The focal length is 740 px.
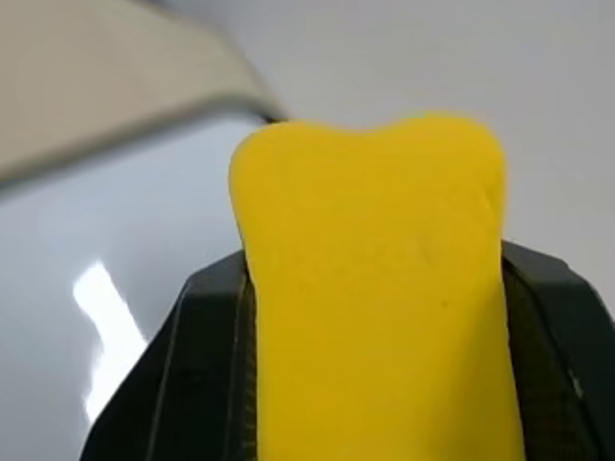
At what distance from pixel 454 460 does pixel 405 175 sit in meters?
0.03

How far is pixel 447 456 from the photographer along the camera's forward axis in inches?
3.05

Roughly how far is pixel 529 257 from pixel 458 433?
0.088ft

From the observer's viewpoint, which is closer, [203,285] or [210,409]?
[210,409]

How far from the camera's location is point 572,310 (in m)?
0.08

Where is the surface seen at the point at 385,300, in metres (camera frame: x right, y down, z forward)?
(0.009, 0.008, 0.085)

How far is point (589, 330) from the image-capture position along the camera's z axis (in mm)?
74

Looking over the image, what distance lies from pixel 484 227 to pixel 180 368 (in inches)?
1.59

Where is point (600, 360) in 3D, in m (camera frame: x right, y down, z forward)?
(0.027, 0.012, 0.070)

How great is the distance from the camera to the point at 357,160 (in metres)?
0.09

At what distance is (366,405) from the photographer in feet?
0.26

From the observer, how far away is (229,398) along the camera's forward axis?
0.220 feet

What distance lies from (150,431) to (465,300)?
3.9cm

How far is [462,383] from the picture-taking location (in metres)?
0.08

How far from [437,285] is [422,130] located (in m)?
0.02

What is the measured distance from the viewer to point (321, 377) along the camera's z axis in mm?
81

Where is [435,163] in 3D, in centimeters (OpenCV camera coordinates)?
(1.6, -0.8, 9.3)

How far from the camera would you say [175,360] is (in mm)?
73
